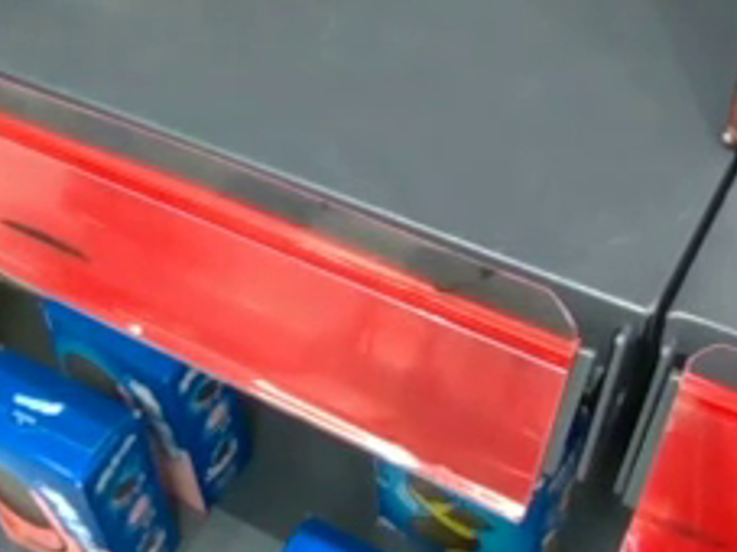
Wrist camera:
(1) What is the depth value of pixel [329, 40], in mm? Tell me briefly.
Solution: The z-distance from the camera to pixel [329, 40] is 256 millimetres.
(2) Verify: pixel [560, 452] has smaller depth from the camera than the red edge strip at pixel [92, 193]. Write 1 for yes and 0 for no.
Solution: 1
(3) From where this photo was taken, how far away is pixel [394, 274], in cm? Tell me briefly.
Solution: The camera is separated from pixel [394, 274] by 20.9 centimetres.
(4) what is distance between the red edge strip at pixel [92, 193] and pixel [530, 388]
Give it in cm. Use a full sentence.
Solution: The 3D distance between the red edge strip at pixel [92, 193] and pixel [530, 388] comes to 10.9 centimetres.
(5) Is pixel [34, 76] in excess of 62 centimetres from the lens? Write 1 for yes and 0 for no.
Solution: 0
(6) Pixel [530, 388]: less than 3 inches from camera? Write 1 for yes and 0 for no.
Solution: 0
